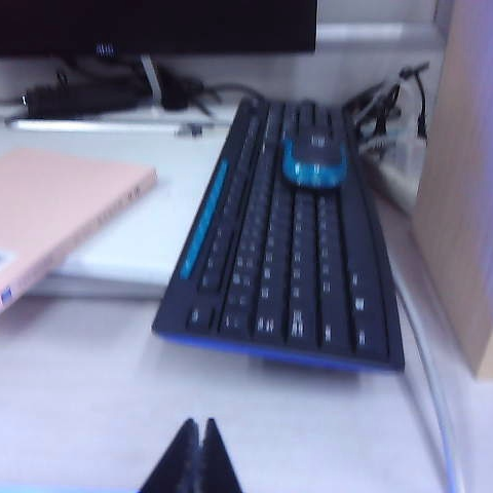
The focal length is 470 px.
Q: Do we move right or left to line up with the book located at 0,225?
A) left
B) right
A: A)
Q: Please report the distance between the lens and the book located at 0,225.
A) 35.1 centimetres
B) 66.5 centimetres
C) 18.5 centimetres
A: A)
